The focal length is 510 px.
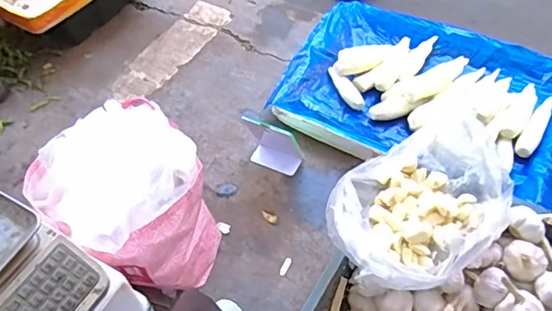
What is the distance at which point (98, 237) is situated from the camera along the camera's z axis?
0.754 meters

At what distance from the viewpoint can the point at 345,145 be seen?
114.1 cm

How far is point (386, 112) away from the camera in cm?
117.2

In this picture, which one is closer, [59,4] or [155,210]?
[155,210]

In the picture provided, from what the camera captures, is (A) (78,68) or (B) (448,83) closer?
(B) (448,83)

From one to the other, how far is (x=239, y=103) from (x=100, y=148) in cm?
48.2

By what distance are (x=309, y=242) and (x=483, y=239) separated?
1.452ft

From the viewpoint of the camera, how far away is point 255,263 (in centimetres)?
99.8

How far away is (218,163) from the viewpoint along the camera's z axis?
1.170 meters

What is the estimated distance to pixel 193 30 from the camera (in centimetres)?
148.3

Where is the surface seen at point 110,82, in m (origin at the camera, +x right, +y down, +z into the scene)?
(-0.439, -0.195, 1.360)

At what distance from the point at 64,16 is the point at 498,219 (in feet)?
3.784

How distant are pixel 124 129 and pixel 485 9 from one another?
6.926 feet

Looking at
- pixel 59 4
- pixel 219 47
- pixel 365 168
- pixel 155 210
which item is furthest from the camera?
pixel 219 47

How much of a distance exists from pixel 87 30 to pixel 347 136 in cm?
84.0

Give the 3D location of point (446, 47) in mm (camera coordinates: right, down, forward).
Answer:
(430, -274, 1290)

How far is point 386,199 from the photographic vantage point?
73.0 centimetres

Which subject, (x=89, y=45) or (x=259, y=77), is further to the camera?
(x=89, y=45)

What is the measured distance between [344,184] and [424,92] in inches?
23.07

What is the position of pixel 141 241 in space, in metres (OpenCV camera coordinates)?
(-0.215, 0.138, 0.819)

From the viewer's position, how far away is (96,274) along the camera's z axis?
0.671m

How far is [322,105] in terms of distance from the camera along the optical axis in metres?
1.205

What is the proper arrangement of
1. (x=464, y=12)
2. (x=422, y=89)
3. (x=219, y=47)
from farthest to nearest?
(x=464, y=12)
(x=219, y=47)
(x=422, y=89)
